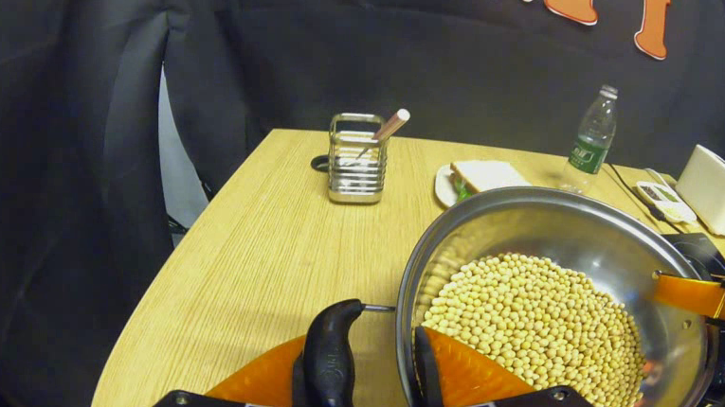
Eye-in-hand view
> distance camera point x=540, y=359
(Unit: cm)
16 cm
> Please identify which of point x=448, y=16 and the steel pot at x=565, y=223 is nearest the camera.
the steel pot at x=565, y=223
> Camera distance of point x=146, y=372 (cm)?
16 cm
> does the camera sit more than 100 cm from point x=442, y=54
nope
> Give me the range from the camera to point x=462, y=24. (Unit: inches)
19 in
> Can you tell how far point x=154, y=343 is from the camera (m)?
0.19 m
